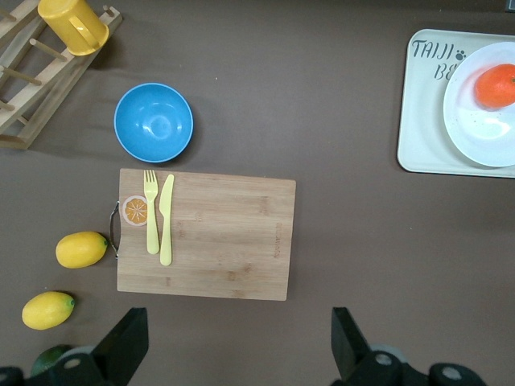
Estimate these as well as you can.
the board measured length:
13.5 in
the board width, estimated:
9.3 in
